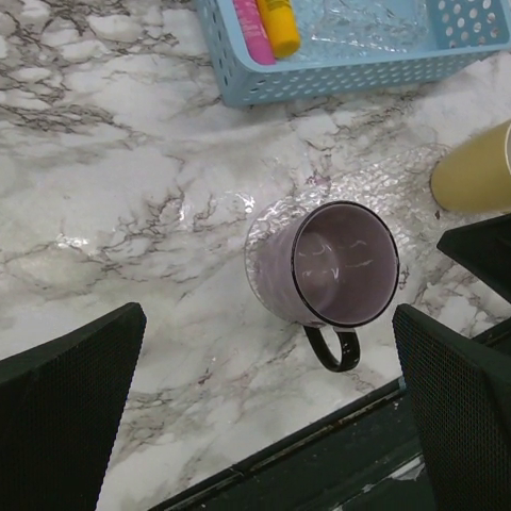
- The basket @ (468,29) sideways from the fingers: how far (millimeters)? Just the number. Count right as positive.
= +196
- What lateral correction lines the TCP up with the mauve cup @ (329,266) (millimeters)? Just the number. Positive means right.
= +45
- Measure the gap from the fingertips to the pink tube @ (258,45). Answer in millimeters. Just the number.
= 284
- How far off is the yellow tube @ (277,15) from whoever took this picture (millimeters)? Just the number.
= 354
